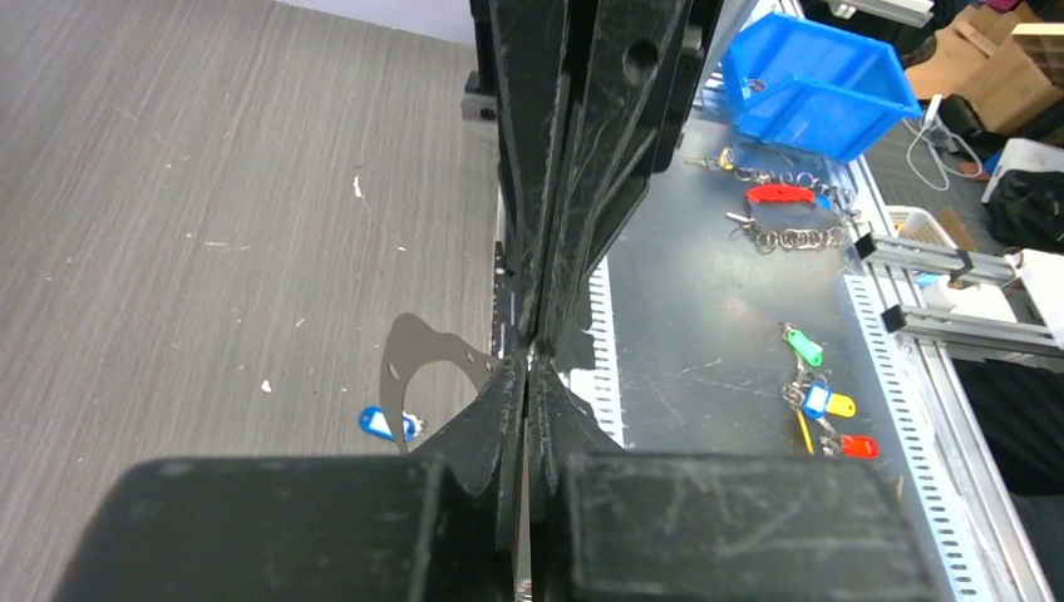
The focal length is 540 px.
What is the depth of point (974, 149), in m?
2.709
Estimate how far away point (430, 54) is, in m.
0.716
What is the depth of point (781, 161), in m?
0.793
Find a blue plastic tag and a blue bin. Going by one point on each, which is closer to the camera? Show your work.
Blue plastic tag: at (370, 419), depth ≈ 46.1 cm
Blue bin: at (818, 90), depth ≈ 71.9 cm
Comparison: 46.1 < 71.9
Closer: blue plastic tag
